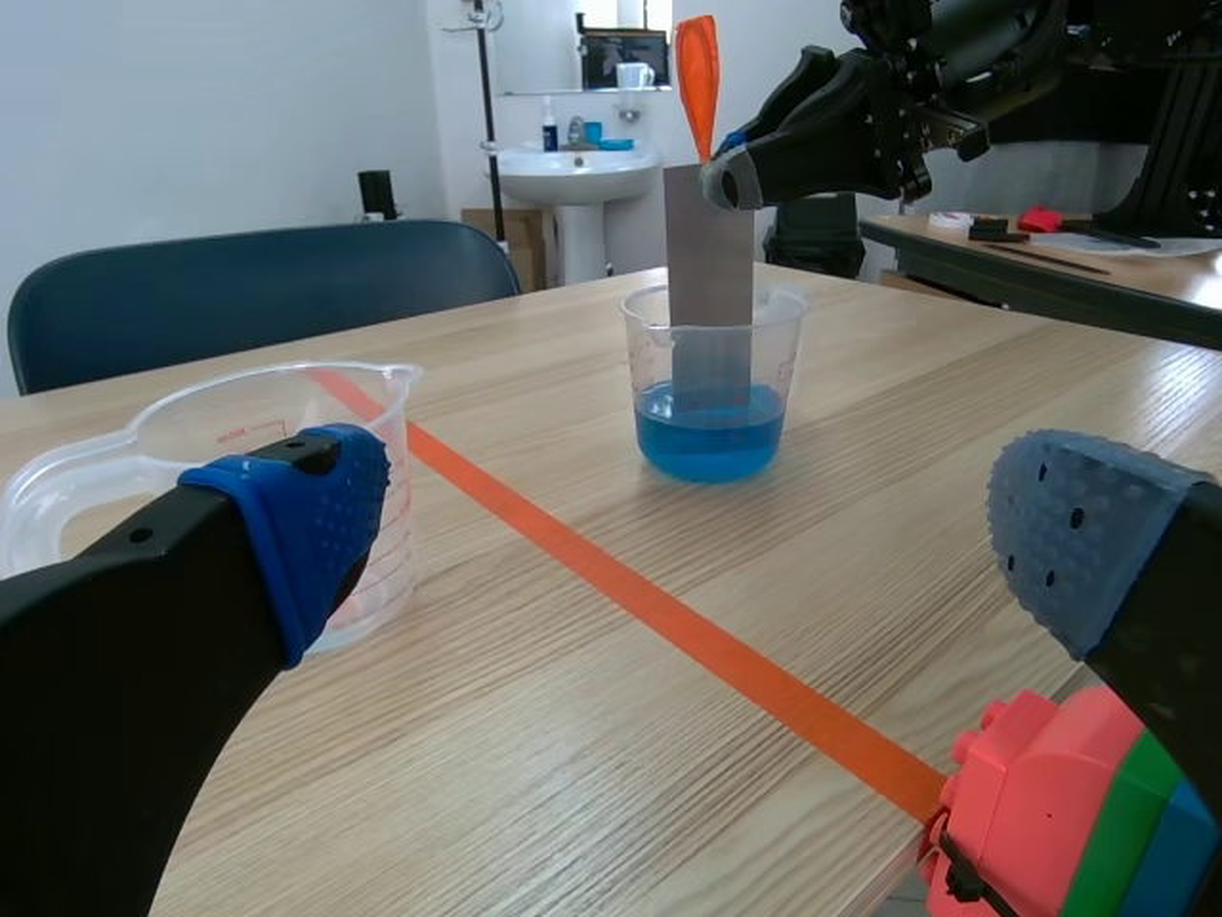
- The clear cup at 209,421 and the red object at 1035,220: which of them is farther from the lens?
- the red object
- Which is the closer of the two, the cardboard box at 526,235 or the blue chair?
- the blue chair
